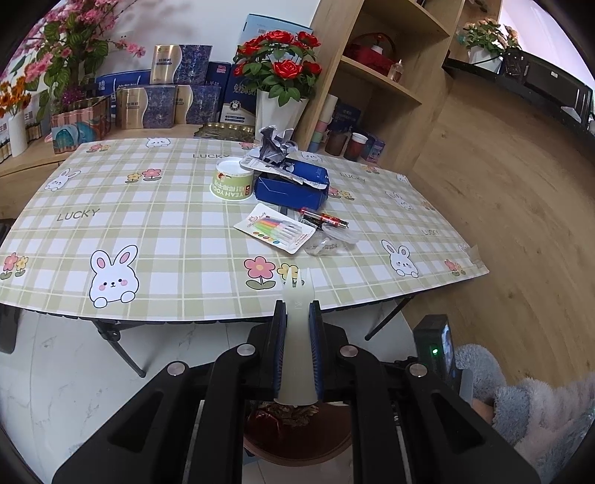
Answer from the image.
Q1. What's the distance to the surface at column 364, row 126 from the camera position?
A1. roughly 1.029 m

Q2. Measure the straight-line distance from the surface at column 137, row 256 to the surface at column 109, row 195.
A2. roughly 0.177 m

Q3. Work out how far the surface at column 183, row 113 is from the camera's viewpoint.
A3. roughly 0.688 m

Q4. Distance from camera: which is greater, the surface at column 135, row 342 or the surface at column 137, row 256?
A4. the surface at column 135, row 342

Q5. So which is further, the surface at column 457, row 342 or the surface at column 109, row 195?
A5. the surface at column 457, row 342

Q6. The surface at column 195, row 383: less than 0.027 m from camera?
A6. no

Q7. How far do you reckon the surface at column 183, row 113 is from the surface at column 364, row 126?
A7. roughly 0.860 m

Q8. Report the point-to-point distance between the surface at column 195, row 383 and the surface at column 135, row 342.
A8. roughly 0.732 m

